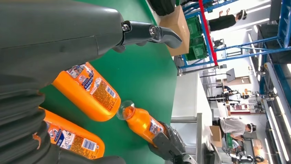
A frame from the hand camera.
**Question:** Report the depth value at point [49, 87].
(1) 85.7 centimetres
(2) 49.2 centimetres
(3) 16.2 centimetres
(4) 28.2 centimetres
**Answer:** 4

